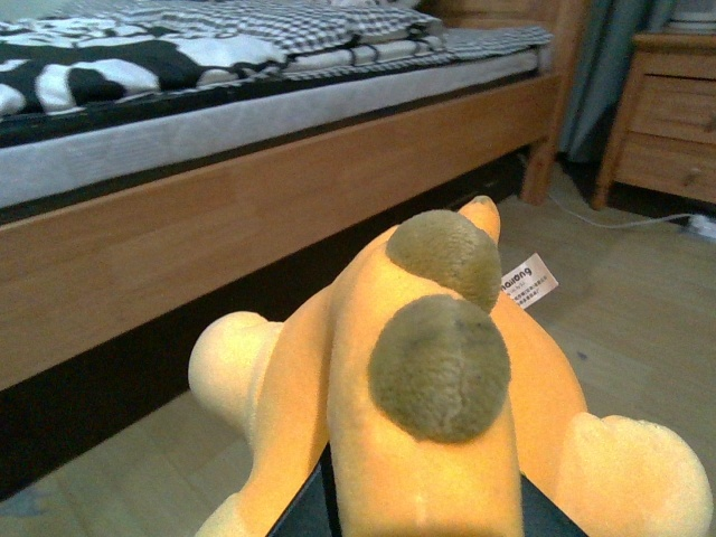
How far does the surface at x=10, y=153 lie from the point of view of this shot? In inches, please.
16.8 inches.
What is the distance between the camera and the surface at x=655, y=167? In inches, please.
60.0 inches.
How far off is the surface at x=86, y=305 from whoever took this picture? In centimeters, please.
52.0 centimeters.
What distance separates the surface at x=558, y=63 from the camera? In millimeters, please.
1329 millimeters.
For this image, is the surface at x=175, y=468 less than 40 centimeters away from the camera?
No.
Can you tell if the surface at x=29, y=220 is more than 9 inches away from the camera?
Yes.
